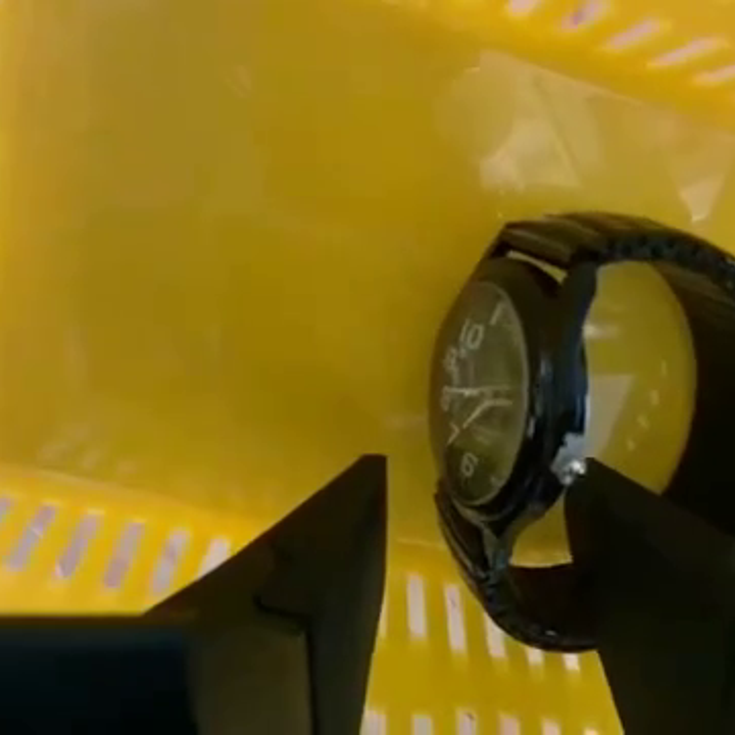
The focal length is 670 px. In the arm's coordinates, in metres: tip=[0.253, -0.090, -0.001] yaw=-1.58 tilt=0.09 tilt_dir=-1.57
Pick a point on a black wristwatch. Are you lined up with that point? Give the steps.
Black wristwatch: at (521, 417)
Spot straight below the gripper: (480, 484)
Gap right in the picture ≈ 0.001 m
Gap up in the picture ≈ 0.021 m
Picture right, in the arm's axes = (cos(yaw), sin(yaw)) = (cos(-1.58), sin(-1.58)) = (-0.009, -1.000)
Picture up, in the arm's axes = (-sin(yaw), cos(yaw)) = (1.000, -0.009)
Move = gap right × picture right + gap up × picture up = 0.001 × (-0.009, -1.000) + 0.021 × (1.000, -0.009) = (0.021, -0.001) m
New position = tip + move = (0.253, -0.090) + (0.021, -0.001) = (0.274, -0.091) m
Distance to move = √(0.021² + (-0.001)²) = 0.021 m
Lined up (within 0.02 m)? 0.021 ≥ 0.02, so no
